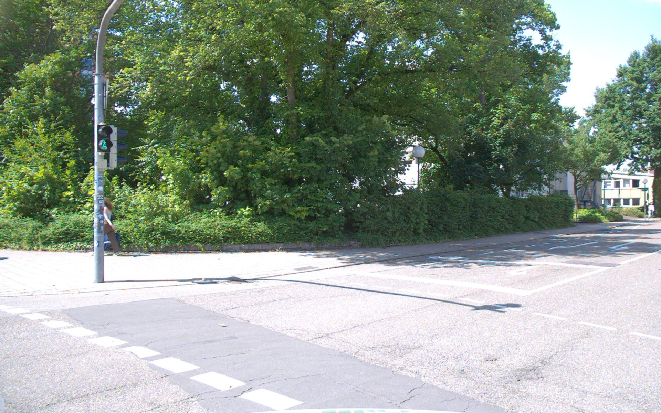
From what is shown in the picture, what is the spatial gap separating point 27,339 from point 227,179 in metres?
13.2

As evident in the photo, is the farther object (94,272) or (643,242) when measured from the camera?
(643,242)

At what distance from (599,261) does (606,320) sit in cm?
789

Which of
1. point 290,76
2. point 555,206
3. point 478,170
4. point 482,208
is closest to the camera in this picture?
point 290,76

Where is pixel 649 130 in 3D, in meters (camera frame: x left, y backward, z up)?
(-33.07, -58.56, 7.33)

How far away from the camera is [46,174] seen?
1769 cm

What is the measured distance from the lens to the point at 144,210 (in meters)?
17.4

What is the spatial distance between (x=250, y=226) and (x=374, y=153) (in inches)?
195

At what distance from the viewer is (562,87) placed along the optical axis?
3882cm

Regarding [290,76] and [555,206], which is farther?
[555,206]

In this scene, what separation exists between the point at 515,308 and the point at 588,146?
1672 inches

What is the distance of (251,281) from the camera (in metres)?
12.1

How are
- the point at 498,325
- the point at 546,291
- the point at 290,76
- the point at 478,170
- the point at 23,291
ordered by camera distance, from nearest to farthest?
1. the point at 498,325
2. the point at 546,291
3. the point at 23,291
4. the point at 290,76
5. the point at 478,170

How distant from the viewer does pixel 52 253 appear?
1618 centimetres

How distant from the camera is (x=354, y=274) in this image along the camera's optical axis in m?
12.6

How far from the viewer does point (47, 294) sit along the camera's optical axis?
33.8 ft

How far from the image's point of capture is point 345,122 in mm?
19394

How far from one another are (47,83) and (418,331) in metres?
19.2

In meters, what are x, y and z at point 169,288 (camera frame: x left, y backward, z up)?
(3.28, -10.97, -1.60)

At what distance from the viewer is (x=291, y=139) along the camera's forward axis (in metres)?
20.2

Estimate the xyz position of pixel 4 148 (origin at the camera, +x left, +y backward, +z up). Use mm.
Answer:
(12037, -20166, 1901)

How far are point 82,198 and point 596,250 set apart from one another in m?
16.9

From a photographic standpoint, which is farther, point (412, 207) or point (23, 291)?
point (412, 207)
